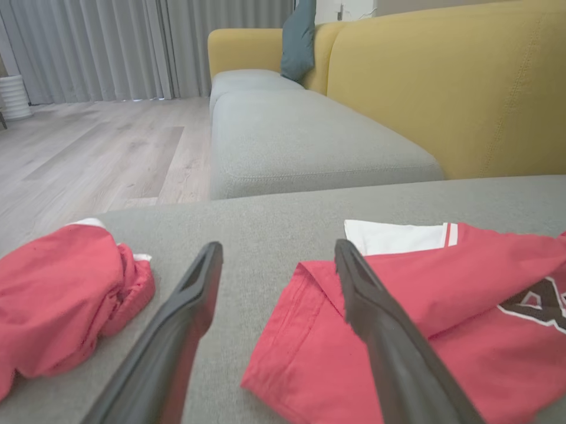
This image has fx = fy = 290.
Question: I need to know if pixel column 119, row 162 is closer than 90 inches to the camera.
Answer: Yes

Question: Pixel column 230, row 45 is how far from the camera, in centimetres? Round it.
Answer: Somewhere near 255 centimetres.

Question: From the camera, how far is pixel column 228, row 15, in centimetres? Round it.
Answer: Estimated at 320 centimetres.

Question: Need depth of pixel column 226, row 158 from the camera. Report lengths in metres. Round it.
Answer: About 0.70 metres from the camera.

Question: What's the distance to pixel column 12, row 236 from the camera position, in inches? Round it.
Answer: Looks like 39 inches.

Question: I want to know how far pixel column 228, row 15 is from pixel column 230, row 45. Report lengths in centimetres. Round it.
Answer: Best guess: 97 centimetres.

